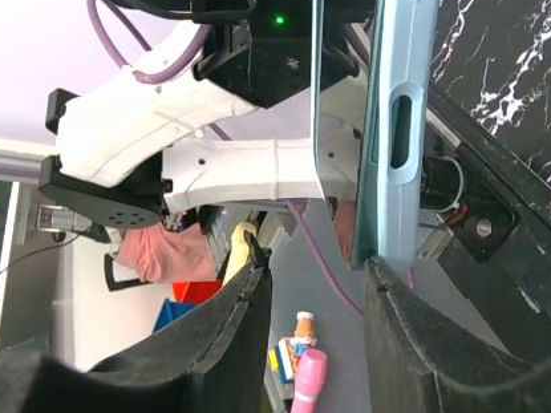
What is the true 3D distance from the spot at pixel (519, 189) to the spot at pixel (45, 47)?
59.7 centimeters
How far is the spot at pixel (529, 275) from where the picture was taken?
49.8 centimeters
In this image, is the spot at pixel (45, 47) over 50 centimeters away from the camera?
yes
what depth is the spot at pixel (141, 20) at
65.1 centimeters
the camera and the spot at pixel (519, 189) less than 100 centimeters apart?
yes
